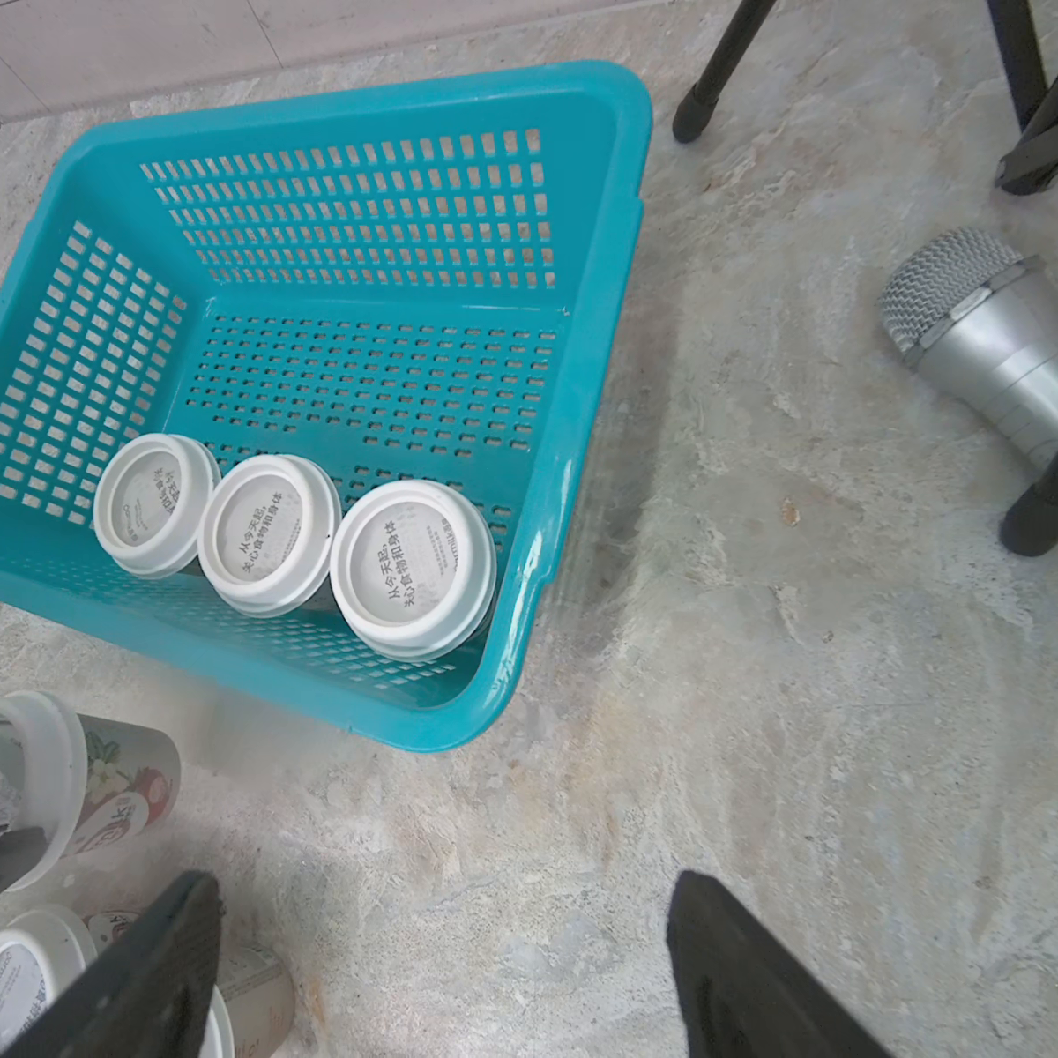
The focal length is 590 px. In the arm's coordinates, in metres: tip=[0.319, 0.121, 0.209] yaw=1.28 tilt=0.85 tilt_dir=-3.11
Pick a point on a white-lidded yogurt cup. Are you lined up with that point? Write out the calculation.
White-lidded yogurt cup: at (271, 512)
Going straight down, the gripper lands at: (597, 820)
Offset right in the picture ≈ -0.137 m
Offset up in the picture ≈ 0.130 m
Picture right, in the arm's axes = (cos(yaw), sin(yaw)) = (cos(1.28), sin(1.28)) = (0.287, 0.958)
Picture up, in the arm's axes = (-sin(yaw), cos(yaw)) = (-0.958, 0.287)
Move = offset right · picture right + offset up · picture up = -0.137 · (0.287, 0.958) + 0.130 · (-0.958, 0.287) = (-0.164, -0.094) m
New position = tip + move = (0.319, 0.121) + (-0.164, -0.094) = (0.155, 0.027) m
Length of the move = √((-0.164)² + (-0.094)²) = 0.189 m
Lined up (within 0.02 m)? 0.189 ≥ 0.02, so no
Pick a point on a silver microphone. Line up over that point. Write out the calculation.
Silver microphone: at (977, 321)
Going straight down, the gripper lands at: (597, 820)
Offset right in the picture ≈ 0.163 m
Offset up in the picture ≈ 0.174 m
Picture right, in the arm's axes = (cos(yaw), sin(yaw)) = (cos(1.28), sin(1.28)) = (0.287, 0.958)
Picture up, in the arm's axes = (-sin(yaw), cos(yaw)) = (-0.958, 0.287)
Move = offset right · picture right + offset up · picture up = 0.163 · (0.287, 0.958) + 0.174 · (-0.958, 0.287) = (-0.120, 0.206) m
New position = tip + move = (0.319, 0.121) + (-0.120, 0.206) = (0.199, 0.327) m
Length of the move = √((-0.120)² + 0.206²) = 0.238 m
Already lined up (within 0.02 m)? 0.238 ≥ 0.02, so no
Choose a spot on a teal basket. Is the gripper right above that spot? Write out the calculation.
Teal basket: at (324, 277)
Going straight down, the gripper lands at: (597, 820)
Offset right in the picture ≈ -0.144 m
Offset up in the picture ≈ 0.300 m
Picture right, in the arm's axes = (cos(yaw), sin(yaw)) = (cos(1.28), sin(1.28)) = (0.287, 0.958)
Picture up, in the arm's axes = (-sin(yaw), cos(yaw)) = (-0.958, 0.287)
Move = offset right · picture right + offset up · picture up = -0.144 · (0.287, 0.958) + 0.300 · (-0.958, 0.287) = (-0.329, -0.052) m
New position = tip + move = (0.319, 0.121) + (-0.329, -0.052) = (-0.010, 0.069) m
Length of the move = √((-0.329)² + (-0.052)²) = 0.333 m
Lined up (within 0.02 m)? 0.333 ≥ 0.02, so no
